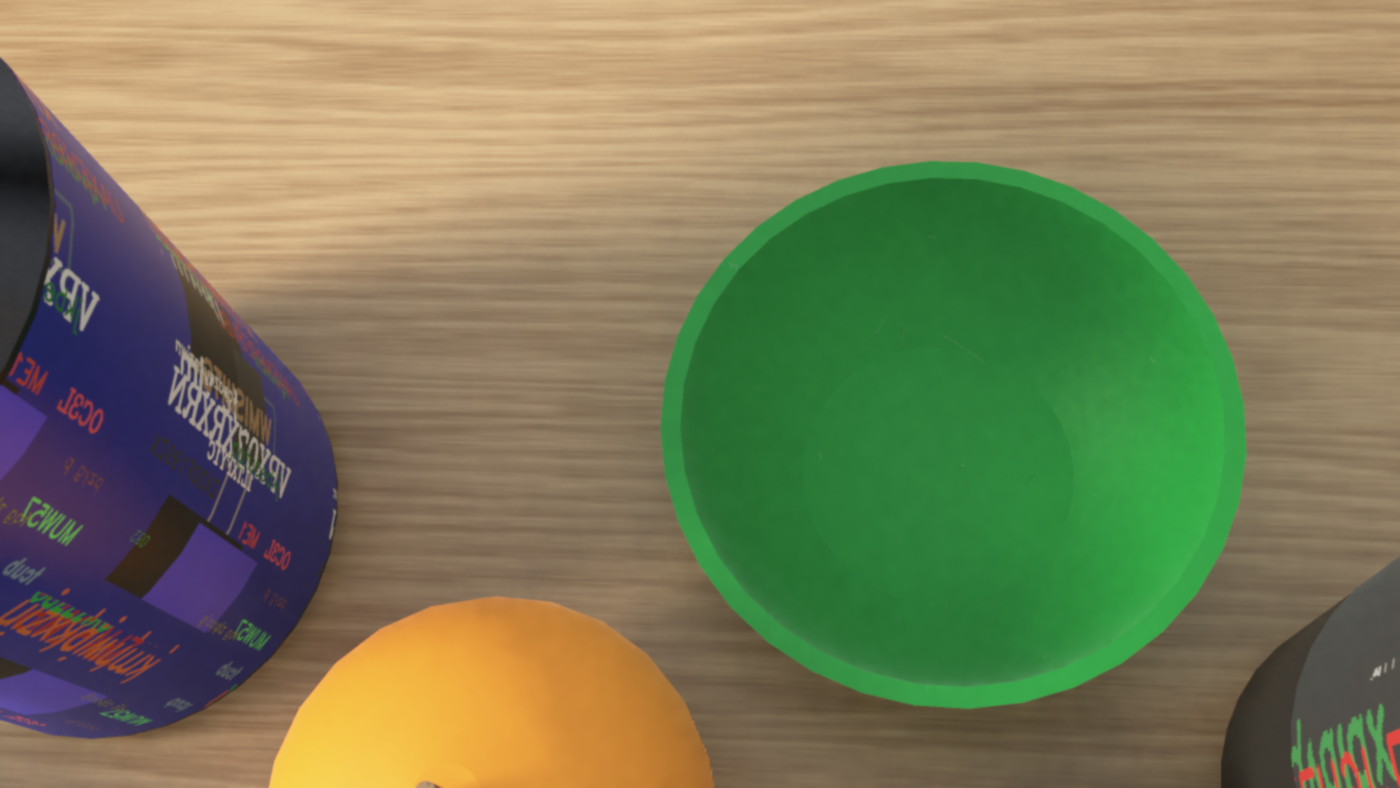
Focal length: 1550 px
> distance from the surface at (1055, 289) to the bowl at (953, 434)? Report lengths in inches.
Roughly 1.1 inches in a straight line.
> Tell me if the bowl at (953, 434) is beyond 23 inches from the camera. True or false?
false
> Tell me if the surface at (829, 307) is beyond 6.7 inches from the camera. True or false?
true
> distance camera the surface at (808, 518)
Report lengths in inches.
Somewhere near 9.9 inches.
